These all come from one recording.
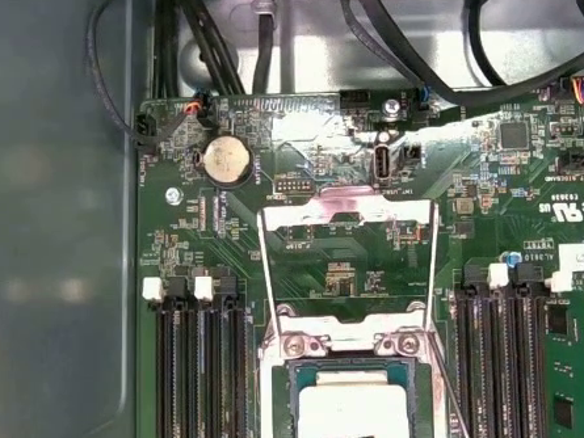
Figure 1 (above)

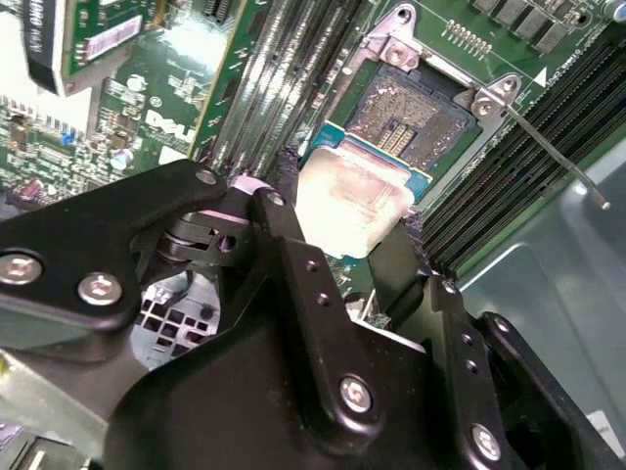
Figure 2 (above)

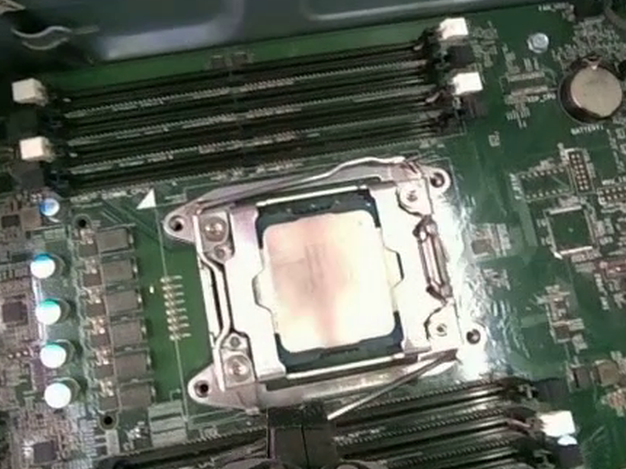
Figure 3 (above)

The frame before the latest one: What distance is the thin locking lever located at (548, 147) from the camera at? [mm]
183
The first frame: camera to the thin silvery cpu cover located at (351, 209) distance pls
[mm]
218
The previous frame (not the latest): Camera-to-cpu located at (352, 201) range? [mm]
142
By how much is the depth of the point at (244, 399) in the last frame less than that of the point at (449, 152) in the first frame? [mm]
29
